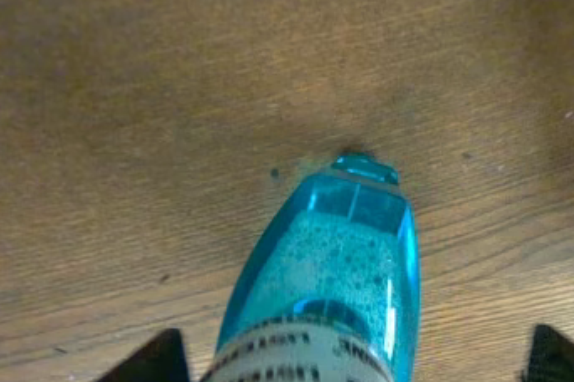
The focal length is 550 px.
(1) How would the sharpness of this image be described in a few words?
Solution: Somewhat blurry and low-resolution
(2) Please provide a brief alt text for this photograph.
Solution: Translucent blue container on a wooden surface
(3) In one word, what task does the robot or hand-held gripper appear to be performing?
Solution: Grasping
